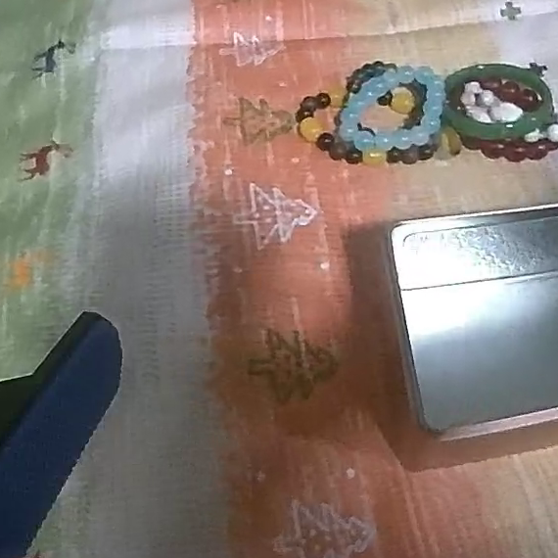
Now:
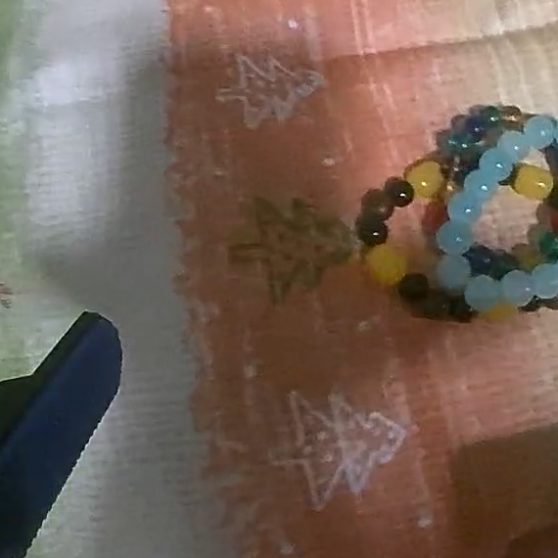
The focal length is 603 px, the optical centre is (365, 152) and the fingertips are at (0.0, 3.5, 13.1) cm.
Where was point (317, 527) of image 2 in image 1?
[257, 259]
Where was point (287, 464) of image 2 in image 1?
[244, 223]
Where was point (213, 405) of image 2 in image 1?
[204, 191]
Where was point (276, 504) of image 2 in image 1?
[234, 245]
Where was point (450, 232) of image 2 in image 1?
[347, 113]
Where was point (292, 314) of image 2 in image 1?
[255, 150]
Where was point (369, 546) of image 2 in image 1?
[288, 274]
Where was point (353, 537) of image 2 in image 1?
[279, 268]
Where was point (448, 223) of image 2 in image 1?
[347, 109]
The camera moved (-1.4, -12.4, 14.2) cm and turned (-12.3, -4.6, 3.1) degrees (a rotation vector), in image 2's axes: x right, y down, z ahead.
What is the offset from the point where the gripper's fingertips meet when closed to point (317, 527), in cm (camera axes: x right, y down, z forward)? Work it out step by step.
Match in image 1: (257, 259)
Lens distortion: too large to triangulate
Estimated depth ≈ 16.0 cm
Right of the camera ≈ -1.5 cm
Down from the camera ≈ 11.6 cm
Offset = (right, down, depth) - fingertips = (-1.5, 11.6, 16.0) - (0.0, 3.5, 13.1) = (-1.5, 8.1, 2.9) cm
Between the fingers? no
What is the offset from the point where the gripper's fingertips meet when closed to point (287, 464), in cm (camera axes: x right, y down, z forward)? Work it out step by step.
Match in image 1: (244, 223)
Lens distortion: too large to triangulate
Estimated depth ≈ 16.9 cm
Right of the camera ≈ -2.4 cm
Down from the camera ≈ 9.7 cm
Offset = (right, down, depth) - fingertips = (-2.4, 9.7, 16.9) - (0.0, 3.5, 13.1) = (-2.4, 6.2, 3.8) cm
Between the fingers? no
